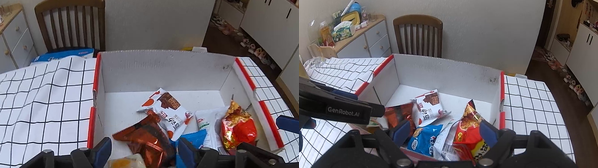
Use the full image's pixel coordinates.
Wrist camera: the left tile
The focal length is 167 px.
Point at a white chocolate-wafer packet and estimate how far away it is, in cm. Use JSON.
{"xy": [169, 112], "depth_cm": 29.3}
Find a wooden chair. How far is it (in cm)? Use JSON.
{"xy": [70, 0], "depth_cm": 73.0}
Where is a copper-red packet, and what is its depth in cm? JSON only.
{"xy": [146, 141], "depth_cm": 23.9}
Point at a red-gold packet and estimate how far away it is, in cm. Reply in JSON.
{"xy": [238, 128], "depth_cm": 23.4}
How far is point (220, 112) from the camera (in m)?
0.292
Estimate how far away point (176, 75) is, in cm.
32.9
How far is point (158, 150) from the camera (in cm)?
23.1
